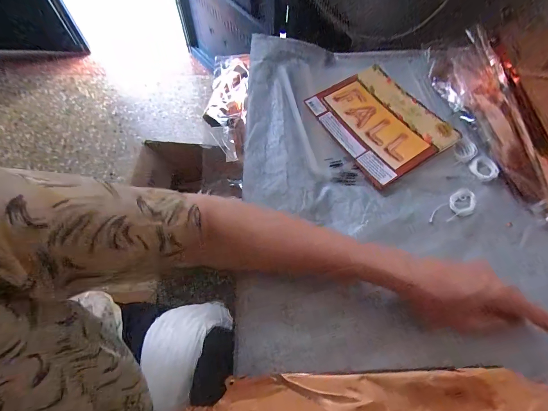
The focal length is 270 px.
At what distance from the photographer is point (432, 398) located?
289mm

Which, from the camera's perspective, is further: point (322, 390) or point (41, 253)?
point (322, 390)

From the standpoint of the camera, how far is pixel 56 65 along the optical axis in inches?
63.16

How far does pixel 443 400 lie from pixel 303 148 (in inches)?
13.96

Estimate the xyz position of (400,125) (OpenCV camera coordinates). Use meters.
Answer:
(0.204, -0.128, 0.439)

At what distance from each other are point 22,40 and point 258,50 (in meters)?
2.218

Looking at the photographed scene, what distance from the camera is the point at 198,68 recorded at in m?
1.738

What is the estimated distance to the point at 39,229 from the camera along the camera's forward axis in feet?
0.588

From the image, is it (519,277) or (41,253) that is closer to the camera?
(41,253)

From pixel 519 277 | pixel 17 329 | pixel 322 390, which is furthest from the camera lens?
pixel 519 277

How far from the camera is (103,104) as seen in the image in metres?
1.460

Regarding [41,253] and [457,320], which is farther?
[457,320]

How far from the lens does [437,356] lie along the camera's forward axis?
302 millimetres

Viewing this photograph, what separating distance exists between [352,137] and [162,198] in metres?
0.304

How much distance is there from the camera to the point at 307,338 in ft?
1.051

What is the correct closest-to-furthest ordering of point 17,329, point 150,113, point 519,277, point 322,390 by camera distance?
1. point 17,329
2. point 322,390
3. point 519,277
4. point 150,113

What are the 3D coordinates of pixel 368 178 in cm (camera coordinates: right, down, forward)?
(14.0, -4.0, 40.5)

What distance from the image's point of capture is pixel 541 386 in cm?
28.8

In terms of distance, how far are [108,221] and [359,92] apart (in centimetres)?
43.2

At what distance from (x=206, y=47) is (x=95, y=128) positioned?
2.477 ft

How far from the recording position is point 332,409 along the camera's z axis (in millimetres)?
282

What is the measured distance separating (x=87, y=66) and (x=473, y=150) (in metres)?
1.991

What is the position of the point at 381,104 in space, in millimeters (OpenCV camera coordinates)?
(182, -171, 462)
